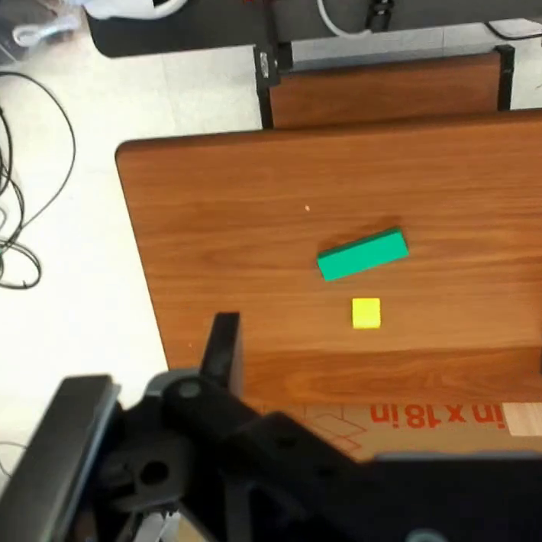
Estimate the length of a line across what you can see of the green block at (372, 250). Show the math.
Real span ≈ 9.1 cm
Opposite edges: (320, 269), (404, 240)
Span in pixels = √((404 - 320)² + (269 - 240)²) = 89 px
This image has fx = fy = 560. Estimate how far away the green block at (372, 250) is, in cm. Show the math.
Distance = focal length · real span / span in pixels = 560 · 9.1 / 89 = 57.3 cm
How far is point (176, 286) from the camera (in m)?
0.622
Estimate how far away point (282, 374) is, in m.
0.668
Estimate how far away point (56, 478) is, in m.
0.087
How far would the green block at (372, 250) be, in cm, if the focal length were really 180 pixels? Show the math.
Distance = focal length · real span / span in pixels = 180 · 9.1 / 89 = 18.4 cm
